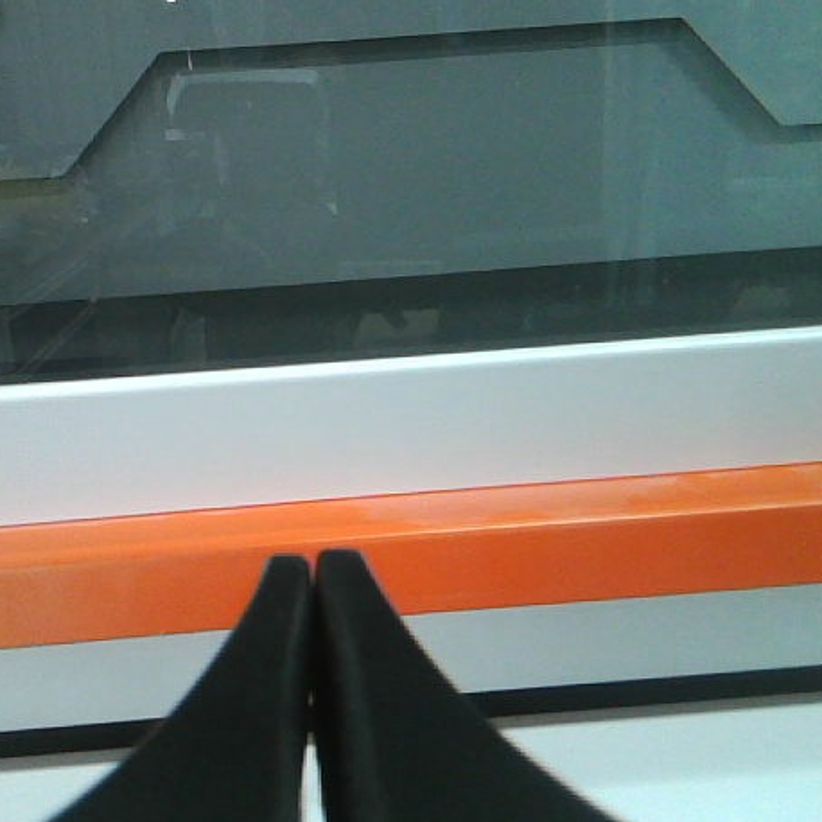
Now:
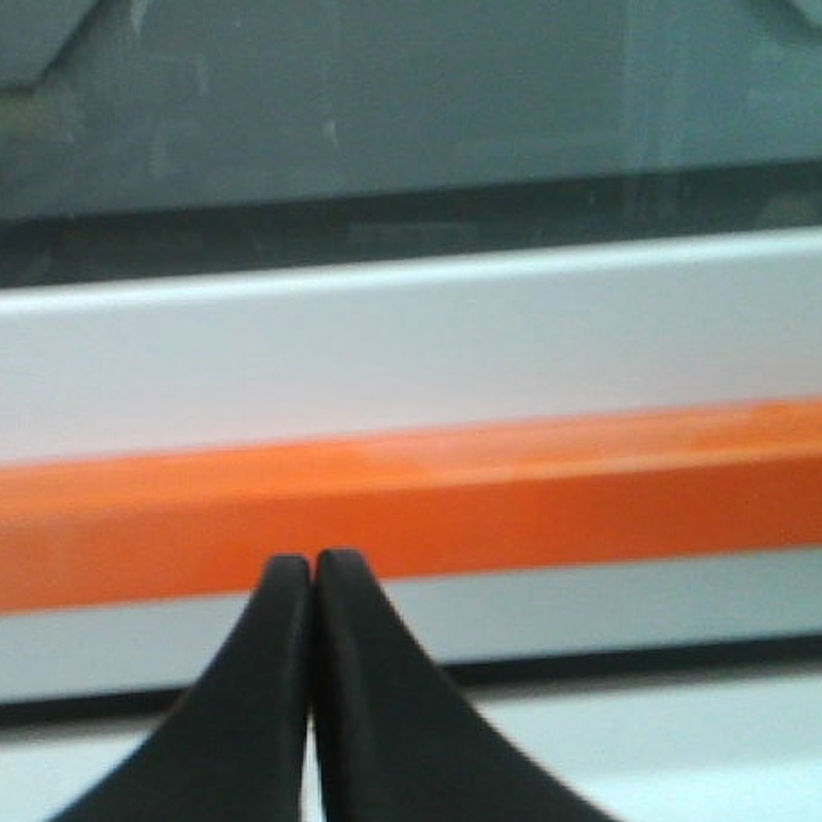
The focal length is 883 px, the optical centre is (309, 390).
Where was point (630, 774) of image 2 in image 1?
[593, 773]
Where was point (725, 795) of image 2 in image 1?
[674, 791]
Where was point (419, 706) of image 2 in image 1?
on the gripper
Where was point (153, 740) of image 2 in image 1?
on the gripper
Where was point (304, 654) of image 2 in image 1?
on the gripper
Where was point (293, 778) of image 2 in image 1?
on the gripper
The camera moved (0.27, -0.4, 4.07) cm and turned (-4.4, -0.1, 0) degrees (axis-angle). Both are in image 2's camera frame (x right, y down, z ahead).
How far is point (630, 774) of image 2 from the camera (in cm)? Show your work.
In image 1: (593, 773)
Lens distortion: small
With the camera's turn undone = (593, 773) rotated by (4.4, 0.1, 0) degrees = (586, 695)
Parallax in y = 695 − 774 = -79 px
Pixels from centre = 695 − 390 = 305 px
Depth = (focal length × move down − pixels from centre × move ahead) / parallax = (883 × (-0.4) − 305 × 4.07) / (-79) = (-353.2 − 1241.35) / (-79) = -1594.55 / (-79) = 20.2 cm
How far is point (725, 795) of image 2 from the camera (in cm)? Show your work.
In image 1: (674, 791)
Lens distortion: small
With the camera's turn undone = (674, 791) rotated by (4.4, 0.1, 0) degrees = (664, 712)
Parallax in y = 712 − 795 = -83 px
Pixels from centre = 712 − 390 = 322 px
Depth = (focal length × move down − pixels from centre × move ahead) / parallax = (883 × (-0.4) − 322 × 4.07) / (-83) = (-353.2 − 1310.54) / (-83) = -1663.74 / (-83) = 20.0 cm
